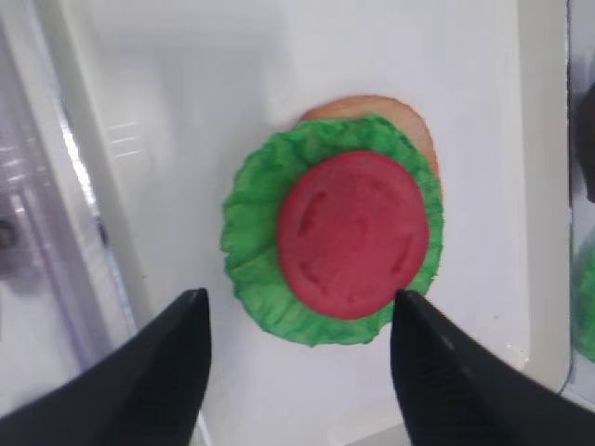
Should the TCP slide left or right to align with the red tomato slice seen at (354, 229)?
right
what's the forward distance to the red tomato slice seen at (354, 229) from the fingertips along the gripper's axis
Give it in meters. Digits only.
0.083
